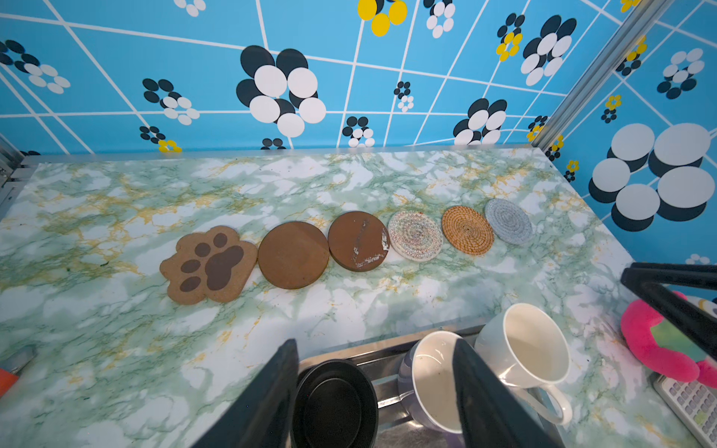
1. What's the camera depth reading for the point at x=205, y=209?
A: 430 millimeters
B: 3803 millimeters
C: 1840 millimeters
D: 890 millimeters
A
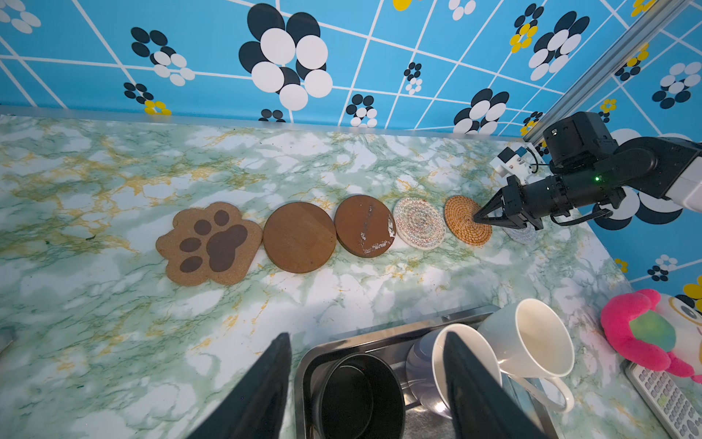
2. What's the camera depth reading for the point at x=124, y=382?
A: 383 millimeters
B: 255 millimeters
C: 113 millimeters
D: 170 millimeters
B
